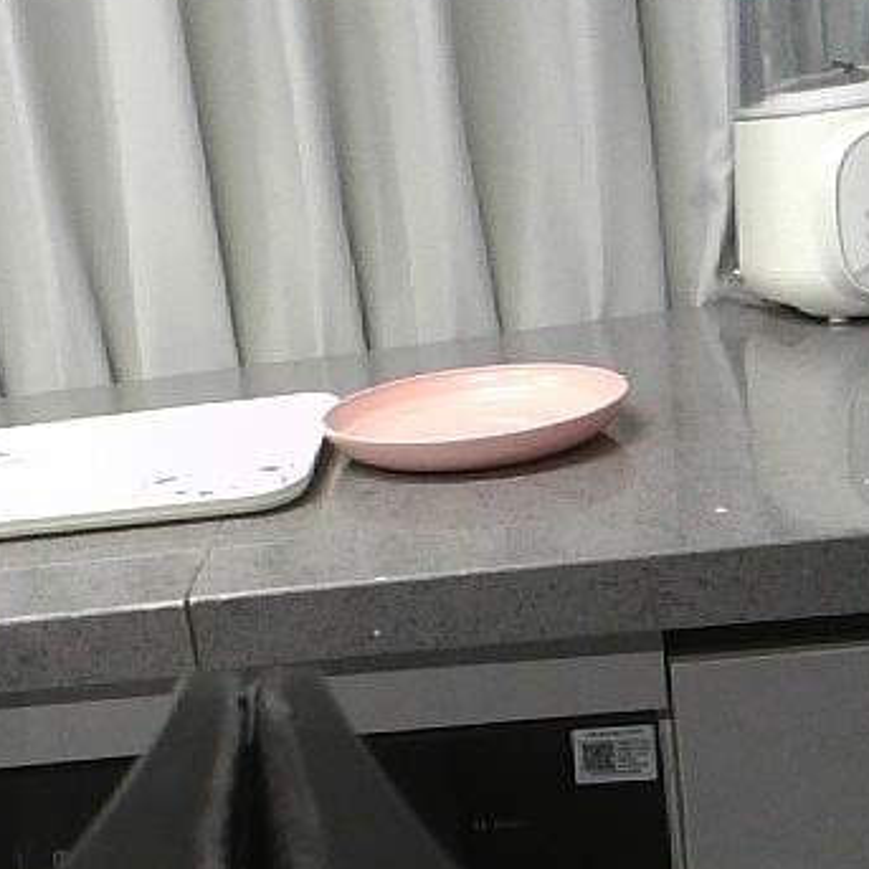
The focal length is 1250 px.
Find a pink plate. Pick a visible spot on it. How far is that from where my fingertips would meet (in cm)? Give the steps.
Where the fingertips would meet: at (252, 762), depth ≈ 12.0 cm
Pink plate: at (520, 399), depth ≈ 86.4 cm
Forward = object depth - fingertip depth = 86.4 - 12.0 = 74.4 cm
Right of the fingertips ≈ 18.5 cm
Down from the fingertips ≈ -6.5 cm
Straight-line distance = sqrt(forward^2 + right^2 + down^2) = sqrt(74.4^2 + 18.5^2 + (-6.5)^2) = 76.9 cm
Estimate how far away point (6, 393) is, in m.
1.288
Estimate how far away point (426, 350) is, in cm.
116.9
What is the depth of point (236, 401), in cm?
99.2
